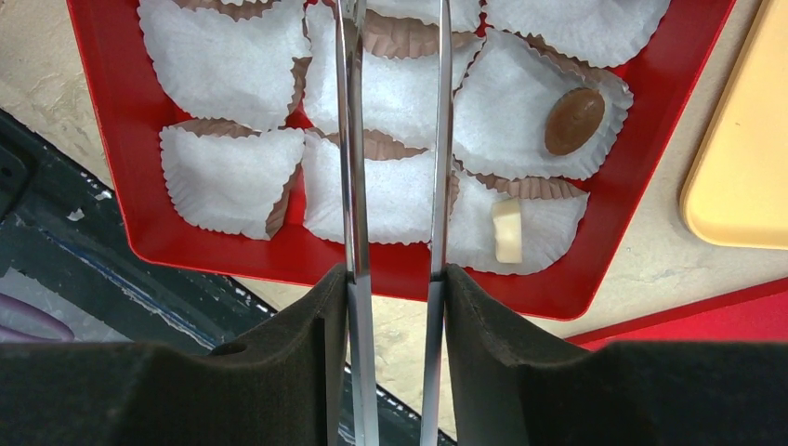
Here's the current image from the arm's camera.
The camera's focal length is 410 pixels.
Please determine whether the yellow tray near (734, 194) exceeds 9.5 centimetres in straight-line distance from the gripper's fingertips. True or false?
true

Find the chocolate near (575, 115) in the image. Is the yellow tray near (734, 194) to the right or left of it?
right

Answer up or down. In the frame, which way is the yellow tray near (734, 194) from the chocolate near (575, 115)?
down

